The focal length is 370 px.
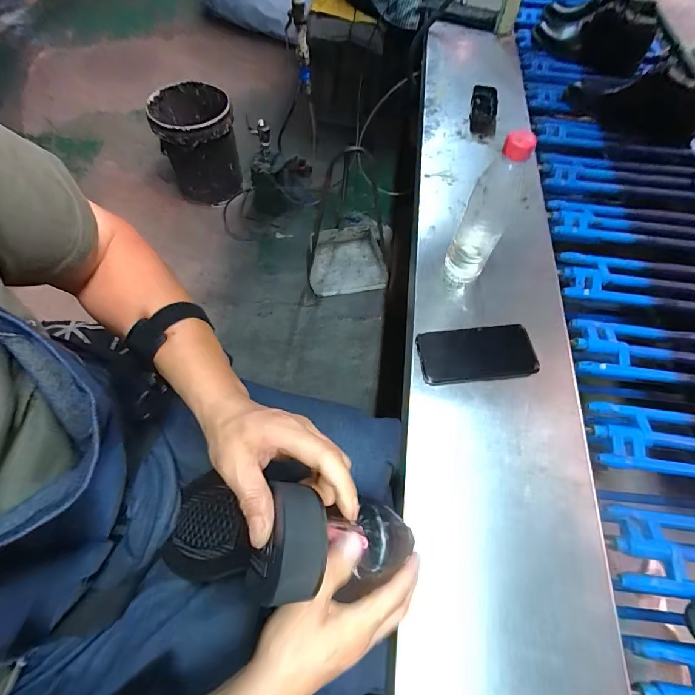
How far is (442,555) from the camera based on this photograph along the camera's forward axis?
416 millimetres

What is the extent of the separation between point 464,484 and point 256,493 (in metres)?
0.297

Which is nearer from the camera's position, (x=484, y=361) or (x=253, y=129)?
(x=484, y=361)

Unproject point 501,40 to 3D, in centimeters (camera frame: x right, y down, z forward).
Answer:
(43.4, -86.6, 104.1)

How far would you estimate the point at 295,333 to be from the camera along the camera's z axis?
144.9 cm

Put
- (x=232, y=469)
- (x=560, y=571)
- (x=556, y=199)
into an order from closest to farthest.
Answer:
1. (x=232, y=469)
2. (x=560, y=571)
3. (x=556, y=199)

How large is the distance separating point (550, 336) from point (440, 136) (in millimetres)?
523

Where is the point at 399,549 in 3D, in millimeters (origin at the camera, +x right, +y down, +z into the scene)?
(46, 176, 321)

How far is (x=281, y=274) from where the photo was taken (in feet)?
5.289

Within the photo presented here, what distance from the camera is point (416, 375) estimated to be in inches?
20.47

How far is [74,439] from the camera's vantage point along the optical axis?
0.271 metres

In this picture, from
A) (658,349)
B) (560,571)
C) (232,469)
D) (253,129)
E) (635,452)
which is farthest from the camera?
(253,129)

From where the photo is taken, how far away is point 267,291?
1569 millimetres

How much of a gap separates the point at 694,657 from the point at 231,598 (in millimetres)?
525

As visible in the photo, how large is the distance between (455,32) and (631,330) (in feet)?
3.347

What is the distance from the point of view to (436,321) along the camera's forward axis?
26.32 inches

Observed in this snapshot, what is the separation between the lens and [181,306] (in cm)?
35.7

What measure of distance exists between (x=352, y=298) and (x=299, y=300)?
0.225 meters

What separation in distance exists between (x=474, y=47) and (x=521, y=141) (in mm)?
886

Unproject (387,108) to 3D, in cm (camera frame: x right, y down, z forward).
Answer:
(15.4, -92.5, 142.8)

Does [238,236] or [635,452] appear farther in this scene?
[238,236]

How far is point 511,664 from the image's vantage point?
1.226 feet

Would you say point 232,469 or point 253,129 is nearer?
point 232,469
